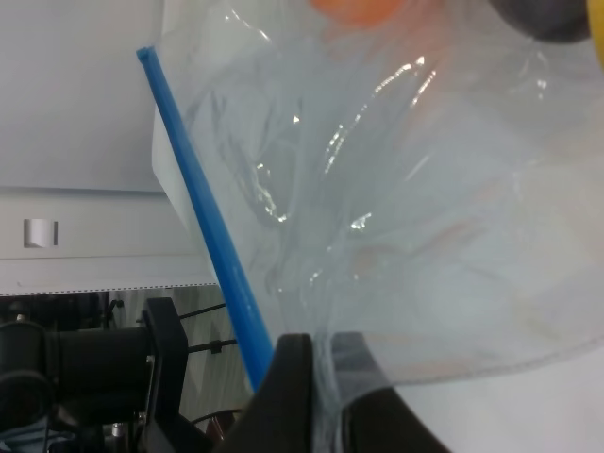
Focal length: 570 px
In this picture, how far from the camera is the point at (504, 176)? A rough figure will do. 30 cm
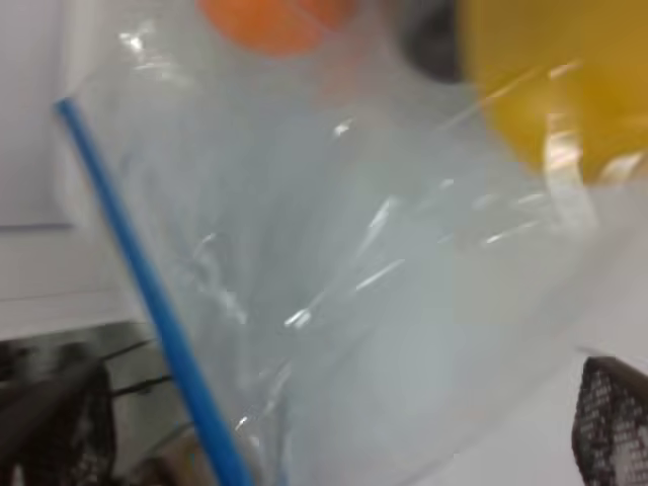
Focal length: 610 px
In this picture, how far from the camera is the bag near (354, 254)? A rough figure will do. 34 cm
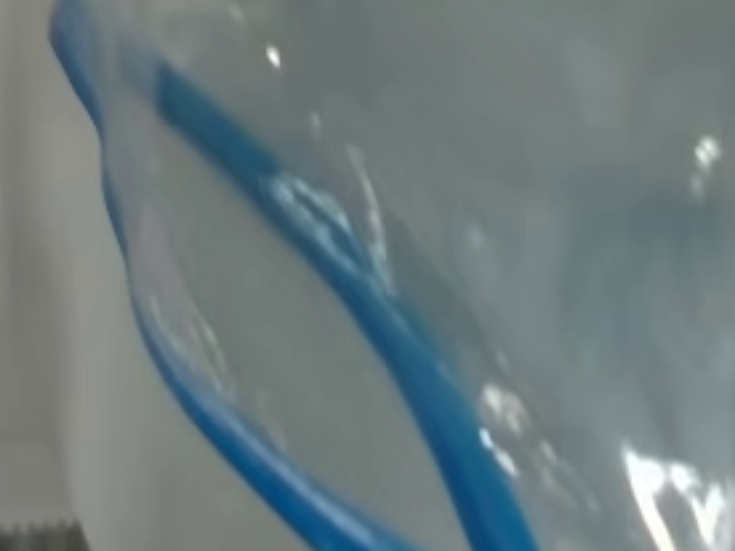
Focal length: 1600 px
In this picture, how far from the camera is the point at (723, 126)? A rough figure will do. 23 cm
